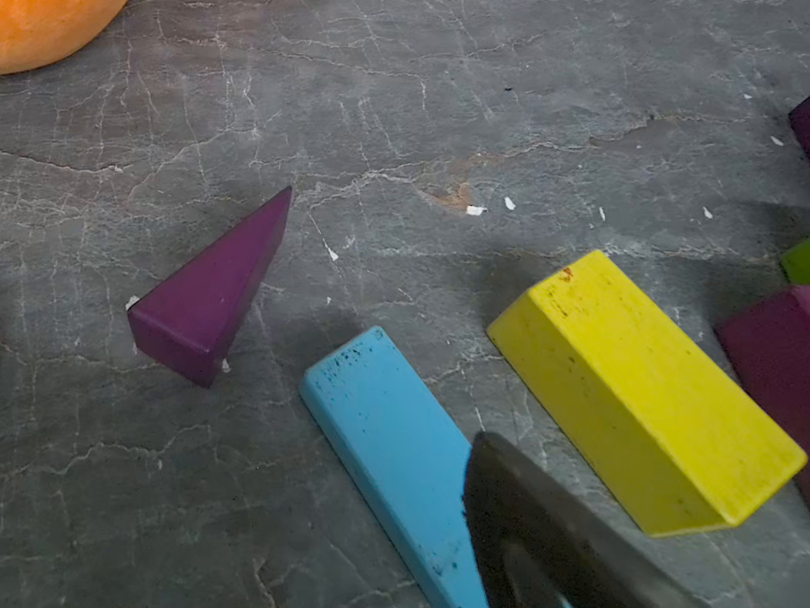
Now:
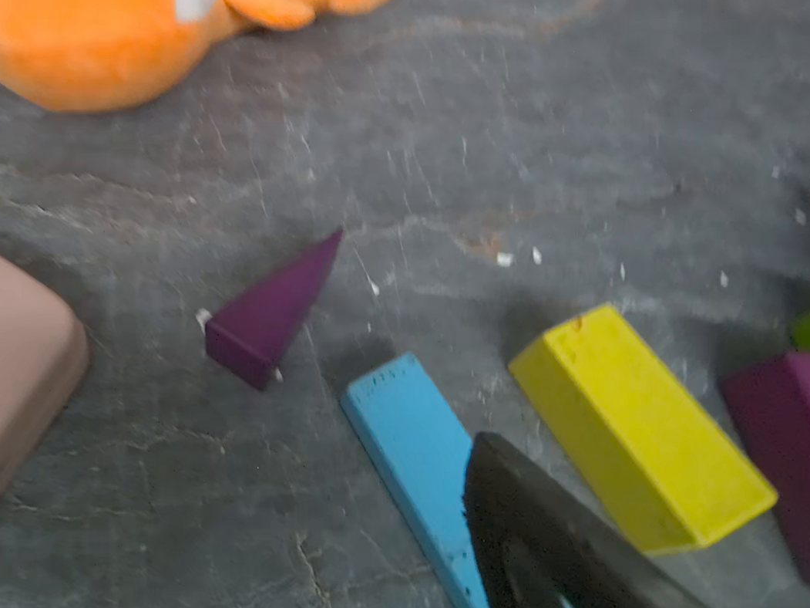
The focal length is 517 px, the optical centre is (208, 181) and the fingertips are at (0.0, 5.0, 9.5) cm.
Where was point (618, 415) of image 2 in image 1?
[621, 376]
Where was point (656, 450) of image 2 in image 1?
[666, 415]
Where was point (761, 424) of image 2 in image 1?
[768, 370]
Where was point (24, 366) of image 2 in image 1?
out of view
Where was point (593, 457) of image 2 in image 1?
[592, 429]
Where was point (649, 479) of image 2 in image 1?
[663, 450]
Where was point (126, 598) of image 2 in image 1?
out of view
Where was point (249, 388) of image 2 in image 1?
[190, 385]
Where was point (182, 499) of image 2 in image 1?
[111, 532]
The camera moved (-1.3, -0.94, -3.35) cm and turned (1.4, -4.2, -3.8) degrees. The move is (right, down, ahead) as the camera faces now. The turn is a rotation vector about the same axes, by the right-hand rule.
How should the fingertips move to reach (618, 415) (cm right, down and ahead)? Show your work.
In image 1: (621, 376)
Lens distortion: small
Corrected for the turn = (621, 376) rotated by (-1.4, 4.2, 3.8) degrees = (676, 434)
Parallax in x = 676 - 618 = 58 px
Pixels from centre = 676 - 208 = 468 px
Depth = (focal length × move right - pixels from centre × move ahead) / parallax = (517 × (-1.3) - 468 × (-3.35)) / 58 = (-672.1 - (-1567.8)) / 58 = 895.7 / 58 = 15.4 cm
Right of the camera ≈ 12.2 cm
Down from the camera ≈ 6.6 cm
Offset = (right, down, depth) - fingertips = (12.2, 6.6, 15.4) - (0.0, 5.0, 9.5) = (12.2, 1.6, 5.9) cm
Between the fingers? no
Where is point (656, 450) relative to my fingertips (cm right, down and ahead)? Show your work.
In image 1: (666, 415)
Lens distortion: small
Corrected for the turn = (666, 415) rotated by (-1.4, 4.2, 3.8) degrees = (726, 482)
Parallax in x = 726 - 656 = 70 px
Pixels from centre = 726 - 208 = 518 px
Depth = (focal length × move right - pixels from centre × move ahead) / parallax = (517 × (-1.3) - 518 × (-3.35)) / 70 = (-672.1 - (-1735.3)) / 70 = 1063.2 / 70 = 15.2 cm
Right of the camera ≈ 13.2 cm
Down from the camera ≈ 7.5 cm
Offset = (right, down, depth) - fingertips = (13.2, 7.5, 15.2) - (0.0, 5.0, 9.5) = (13.2, 2.5, 5.7) cm
Between the fingers? no
